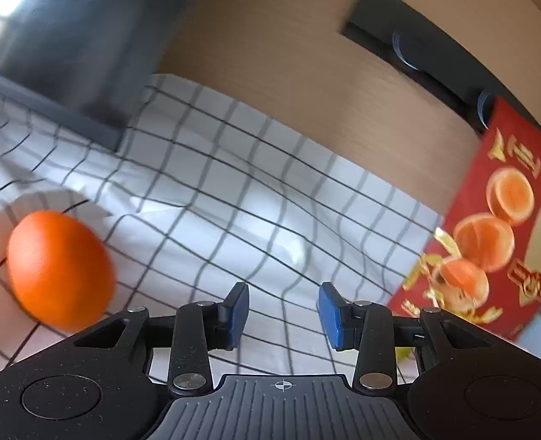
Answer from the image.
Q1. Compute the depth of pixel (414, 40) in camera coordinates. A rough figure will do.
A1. 309 millimeters.

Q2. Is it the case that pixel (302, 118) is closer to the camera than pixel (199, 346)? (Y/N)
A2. N.

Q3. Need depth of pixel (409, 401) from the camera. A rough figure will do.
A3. 52 millimeters.

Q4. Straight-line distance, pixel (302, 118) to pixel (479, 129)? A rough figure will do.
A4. 259 millimeters.

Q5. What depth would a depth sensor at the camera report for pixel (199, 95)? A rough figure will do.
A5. 351 millimeters.

